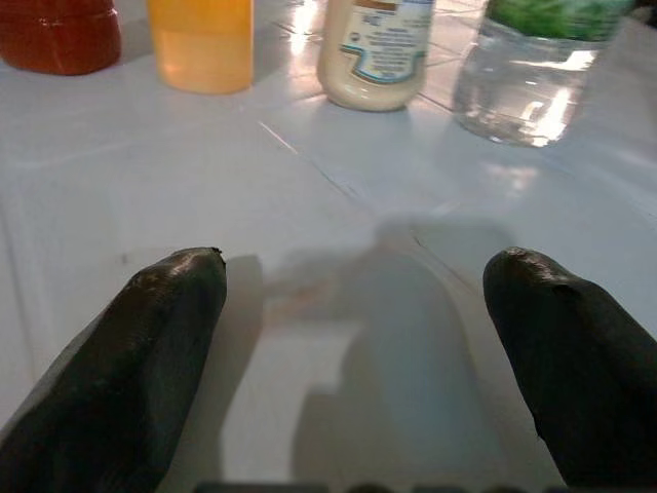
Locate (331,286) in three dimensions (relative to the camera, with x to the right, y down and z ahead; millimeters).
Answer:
(-1, 12, 125)

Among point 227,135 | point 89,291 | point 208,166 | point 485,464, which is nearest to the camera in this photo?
point 485,464

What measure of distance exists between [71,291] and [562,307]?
0.12 meters

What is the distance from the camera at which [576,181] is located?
19.2 centimetres

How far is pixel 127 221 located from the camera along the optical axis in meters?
0.14

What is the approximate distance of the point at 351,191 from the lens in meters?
0.16

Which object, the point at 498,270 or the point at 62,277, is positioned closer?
the point at 498,270

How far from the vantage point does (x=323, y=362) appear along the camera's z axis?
10.5cm

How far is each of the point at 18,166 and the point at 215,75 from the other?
102mm

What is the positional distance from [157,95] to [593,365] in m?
0.22

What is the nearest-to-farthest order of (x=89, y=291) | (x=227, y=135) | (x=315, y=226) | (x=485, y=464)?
(x=485, y=464)
(x=89, y=291)
(x=315, y=226)
(x=227, y=135)

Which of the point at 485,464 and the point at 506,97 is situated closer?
the point at 485,464

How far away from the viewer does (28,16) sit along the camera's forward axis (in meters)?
0.20

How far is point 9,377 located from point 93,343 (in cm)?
5.1

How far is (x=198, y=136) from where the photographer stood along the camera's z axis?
18.5 centimetres

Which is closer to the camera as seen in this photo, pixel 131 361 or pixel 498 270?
pixel 131 361

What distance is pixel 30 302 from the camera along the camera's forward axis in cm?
11.0

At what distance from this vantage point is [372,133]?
0.680ft

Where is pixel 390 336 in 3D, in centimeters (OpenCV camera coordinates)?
(1.6, 2.5, 11.4)

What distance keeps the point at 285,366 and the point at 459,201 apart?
10.1 centimetres

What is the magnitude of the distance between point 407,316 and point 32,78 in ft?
0.74

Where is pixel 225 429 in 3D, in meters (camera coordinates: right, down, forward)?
(-0.023, 0.040, 0.090)

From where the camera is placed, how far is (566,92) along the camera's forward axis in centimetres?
19.4
